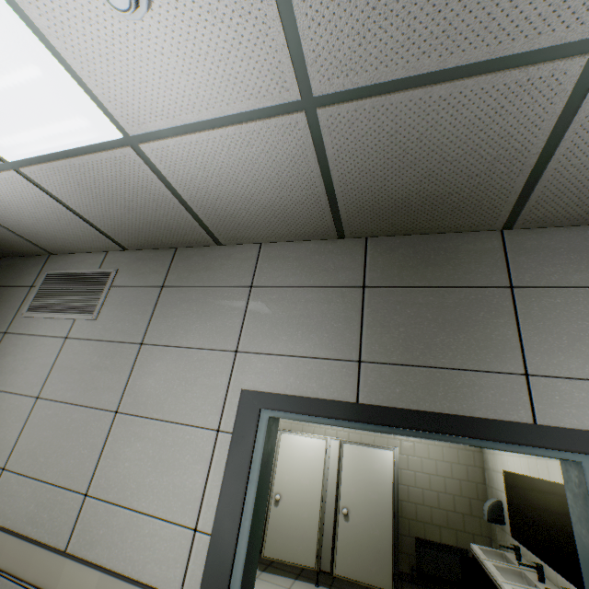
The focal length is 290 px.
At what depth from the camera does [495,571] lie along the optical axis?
9.96 ft

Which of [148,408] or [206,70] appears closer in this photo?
[206,70]

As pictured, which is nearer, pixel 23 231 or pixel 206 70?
pixel 206 70

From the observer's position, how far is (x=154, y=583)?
60.2 inches

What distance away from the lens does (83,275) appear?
2.77 m

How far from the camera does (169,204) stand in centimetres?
204

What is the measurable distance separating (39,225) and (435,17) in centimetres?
312

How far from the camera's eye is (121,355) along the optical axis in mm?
2248

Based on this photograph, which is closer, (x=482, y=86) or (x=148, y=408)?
(x=482, y=86)

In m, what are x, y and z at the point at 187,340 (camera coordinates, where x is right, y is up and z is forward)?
(-0.78, -0.33, 2.14)

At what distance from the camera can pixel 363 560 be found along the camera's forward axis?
4.24 metres

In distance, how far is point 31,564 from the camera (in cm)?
171

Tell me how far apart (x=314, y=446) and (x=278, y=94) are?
513 centimetres

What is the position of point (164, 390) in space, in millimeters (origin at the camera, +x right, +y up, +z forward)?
(-888, -656, 2008)

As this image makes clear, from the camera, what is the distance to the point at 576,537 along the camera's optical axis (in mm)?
1301

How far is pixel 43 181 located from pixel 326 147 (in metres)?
1.94

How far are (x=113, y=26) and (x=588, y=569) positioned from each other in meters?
2.87

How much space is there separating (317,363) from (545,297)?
1.30 meters

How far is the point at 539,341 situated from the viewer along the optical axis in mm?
1508

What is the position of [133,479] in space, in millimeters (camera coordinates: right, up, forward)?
(-982, -1128, 1801)

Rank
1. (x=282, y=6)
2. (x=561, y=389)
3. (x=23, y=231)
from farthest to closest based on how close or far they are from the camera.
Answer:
(x=23, y=231) > (x=561, y=389) > (x=282, y=6)

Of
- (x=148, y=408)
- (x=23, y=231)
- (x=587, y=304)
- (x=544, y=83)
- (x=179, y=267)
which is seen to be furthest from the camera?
(x=23, y=231)

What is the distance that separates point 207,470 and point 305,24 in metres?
2.14
